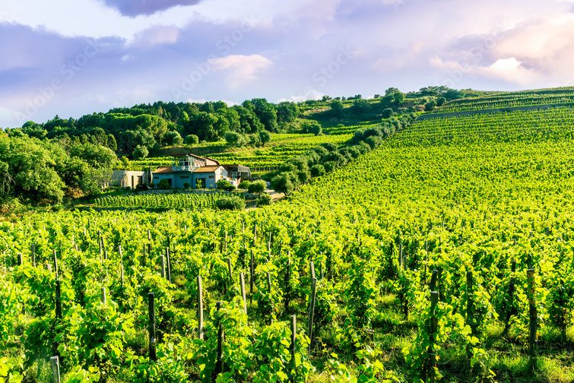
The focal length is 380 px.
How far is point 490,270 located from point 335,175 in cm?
4524

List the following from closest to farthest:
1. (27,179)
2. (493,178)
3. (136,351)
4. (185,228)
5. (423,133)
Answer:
(136,351), (185,228), (27,179), (493,178), (423,133)

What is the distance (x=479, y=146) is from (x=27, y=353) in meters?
69.6

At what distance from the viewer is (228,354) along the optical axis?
5370mm

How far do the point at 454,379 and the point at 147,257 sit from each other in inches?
384

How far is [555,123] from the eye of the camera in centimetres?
7449

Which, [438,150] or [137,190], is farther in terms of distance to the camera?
[438,150]

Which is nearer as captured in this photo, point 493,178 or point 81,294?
point 81,294

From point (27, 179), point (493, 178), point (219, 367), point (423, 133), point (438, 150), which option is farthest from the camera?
point (423, 133)

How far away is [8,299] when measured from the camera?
596cm

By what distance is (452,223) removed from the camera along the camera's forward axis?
20757 millimetres

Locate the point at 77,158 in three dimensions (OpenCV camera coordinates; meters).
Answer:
(-26.28, -4.10, 45.53)

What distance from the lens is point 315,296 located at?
796 centimetres

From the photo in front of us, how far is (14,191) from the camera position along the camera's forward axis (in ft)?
121

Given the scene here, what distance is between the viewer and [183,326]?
27.1 ft

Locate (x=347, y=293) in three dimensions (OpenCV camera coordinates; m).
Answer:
(1.29, 2.22, 8.15)

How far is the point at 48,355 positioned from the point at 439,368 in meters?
7.34

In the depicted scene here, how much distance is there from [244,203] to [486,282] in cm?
3265

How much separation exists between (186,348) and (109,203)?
1607 inches

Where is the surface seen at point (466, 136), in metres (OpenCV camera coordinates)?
(32.63, -9.93, 72.47)

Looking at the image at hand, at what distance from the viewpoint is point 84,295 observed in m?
7.79

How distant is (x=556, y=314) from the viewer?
27.8 ft

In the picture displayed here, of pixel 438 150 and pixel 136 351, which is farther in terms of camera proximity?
pixel 438 150
